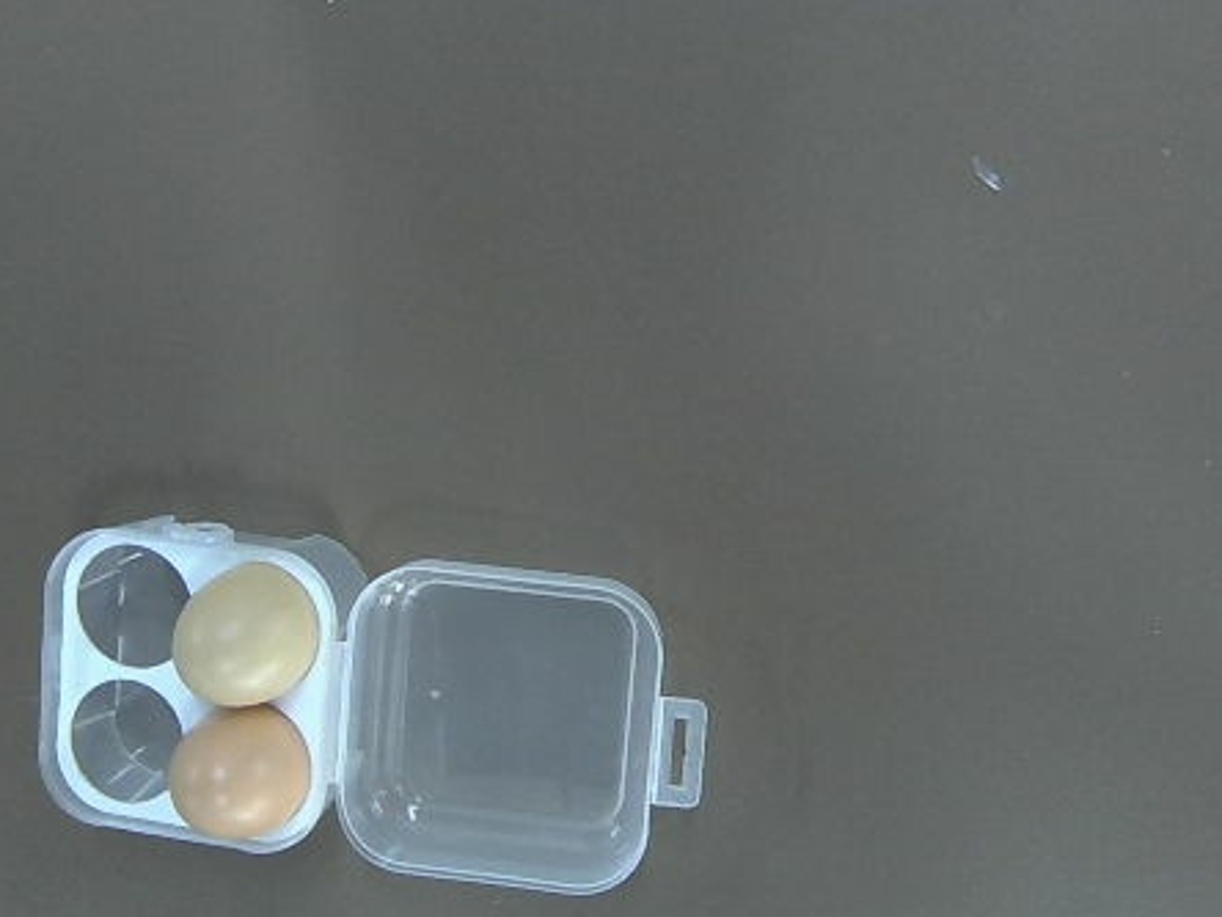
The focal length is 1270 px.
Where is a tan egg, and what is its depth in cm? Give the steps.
Position in the image: (251, 629)
Edges: (194, 690), (299, 585)
Apparent span = sqrt((299 - 194)^2 + (690 - 585)^2) = 148 px
Real span: about 4.4 cm
Distance from the camera = focal length * real span / apparent span = 1270 * 4.4 / 148 = 37.8 cm
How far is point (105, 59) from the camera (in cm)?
43.6
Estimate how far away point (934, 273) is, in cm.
39.7
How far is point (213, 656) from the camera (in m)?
0.39
